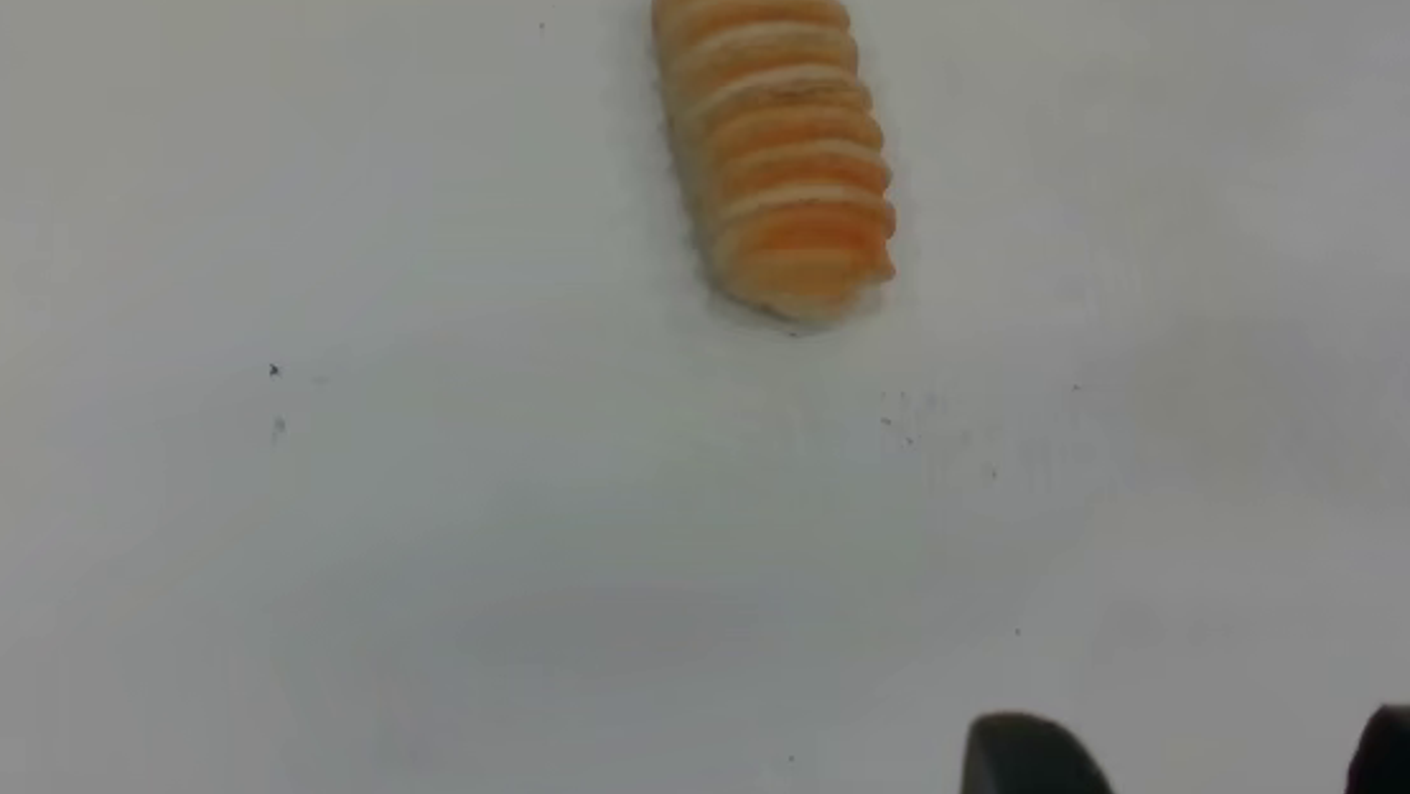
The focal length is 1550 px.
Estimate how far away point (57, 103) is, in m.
0.553
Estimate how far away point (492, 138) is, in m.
0.537
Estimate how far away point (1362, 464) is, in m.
0.468
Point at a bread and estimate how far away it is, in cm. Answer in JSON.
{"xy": [780, 141], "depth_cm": 46.4}
